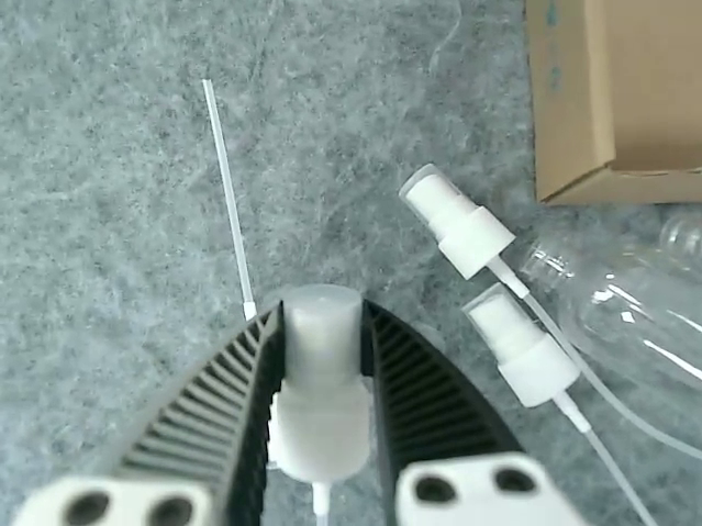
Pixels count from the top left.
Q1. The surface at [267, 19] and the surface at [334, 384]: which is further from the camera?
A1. The surface at [267, 19].

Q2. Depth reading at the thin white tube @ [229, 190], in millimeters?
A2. 185 millimeters.

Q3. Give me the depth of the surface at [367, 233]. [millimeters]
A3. 180 millimeters.

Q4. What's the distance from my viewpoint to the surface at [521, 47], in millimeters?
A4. 182 millimeters.

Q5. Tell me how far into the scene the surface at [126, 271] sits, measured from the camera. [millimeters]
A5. 185 millimeters.

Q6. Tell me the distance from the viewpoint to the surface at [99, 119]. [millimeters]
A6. 191 millimeters.

